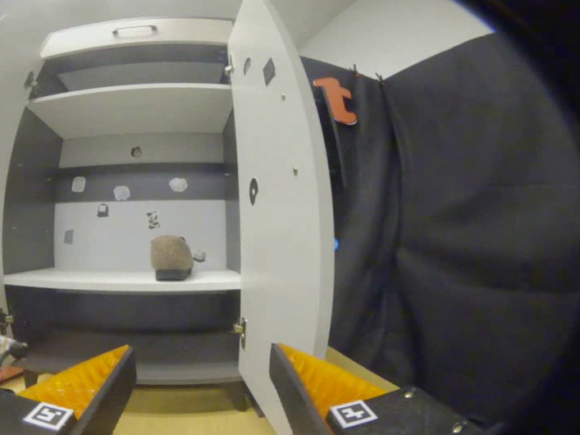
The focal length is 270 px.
In three-dimensional space, how far apart are the shelf located at x=102, y=280 and the spot at x=273, y=163 (metres)? -> 0.362 m.
Tell me the distance between the camera and the shelf located at x=102, y=280. (Unit: metres) -> 0.355 m.
Tell me how far into the scene the spot at x=273, y=163 sits, measured from the camera. (Unit: metres) -> 0.303 m.
